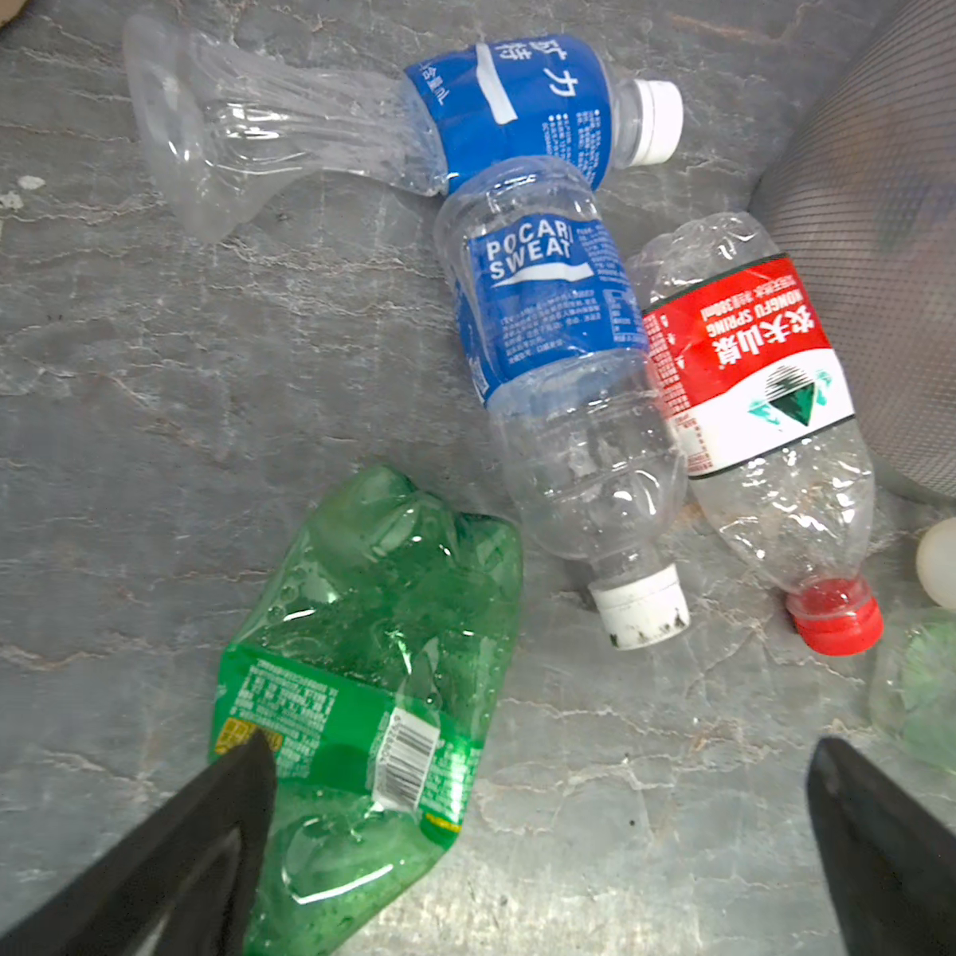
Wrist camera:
From this camera angle, which side of the red-labelled bottle at (746,357) should you avoid searching to find the Pocari Sweat bottle at (546,306): right or left? Answer: Right.
If the Pocari Sweat bottle at (546,306) were slid straight toward the red-labelled bottle at (746,357), would it move left or right across the image? Answer: Right.
With y measured downward from the top of the image, whose center has the lower y number, the Pocari Sweat bottle at (546,306) or the squashed blue bottle at (495,107)? Answer: The squashed blue bottle.
